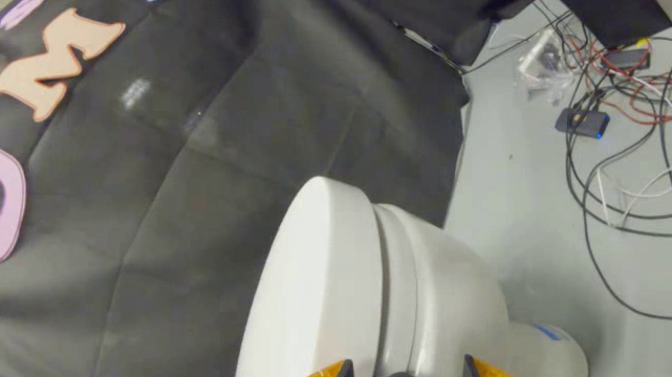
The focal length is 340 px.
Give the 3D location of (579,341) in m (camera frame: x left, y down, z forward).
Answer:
(-0.338, 0.245, 0.349)

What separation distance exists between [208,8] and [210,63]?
228 mm

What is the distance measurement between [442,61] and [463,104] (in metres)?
0.203

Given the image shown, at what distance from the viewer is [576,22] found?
0.644 m

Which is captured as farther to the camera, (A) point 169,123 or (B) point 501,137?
(B) point 501,137

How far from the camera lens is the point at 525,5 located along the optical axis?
3.113 ft

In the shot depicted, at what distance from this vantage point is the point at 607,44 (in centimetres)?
49.0

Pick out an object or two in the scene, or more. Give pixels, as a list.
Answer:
- white toilet lid (315,283)

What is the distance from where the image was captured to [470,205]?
2.568ft

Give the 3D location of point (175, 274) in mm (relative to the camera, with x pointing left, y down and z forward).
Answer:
(339, 185, 633)

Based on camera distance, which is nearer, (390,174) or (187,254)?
(187,254)

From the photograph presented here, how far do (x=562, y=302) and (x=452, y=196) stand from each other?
524 mm

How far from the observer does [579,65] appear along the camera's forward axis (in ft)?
1.923

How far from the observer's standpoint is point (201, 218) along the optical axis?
686 millimetres

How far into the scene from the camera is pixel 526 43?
0.849 meters

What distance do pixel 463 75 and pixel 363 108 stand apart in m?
0.485

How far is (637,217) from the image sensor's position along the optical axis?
351 mm

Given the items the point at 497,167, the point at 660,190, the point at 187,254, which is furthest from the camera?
the point at 497,167
